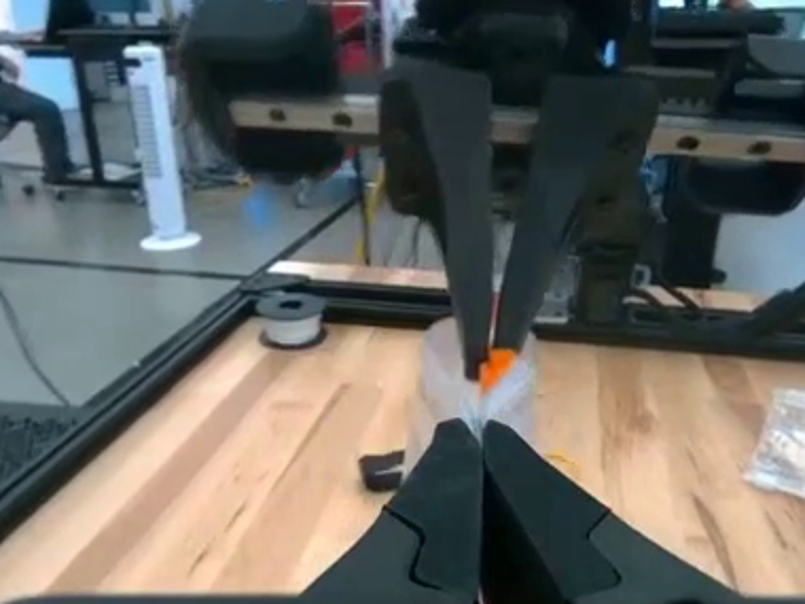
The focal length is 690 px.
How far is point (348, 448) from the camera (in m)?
0.51
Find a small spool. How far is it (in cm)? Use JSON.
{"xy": [289, 310], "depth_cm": 67.8}
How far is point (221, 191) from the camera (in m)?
4.62
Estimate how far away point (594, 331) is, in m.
0.67
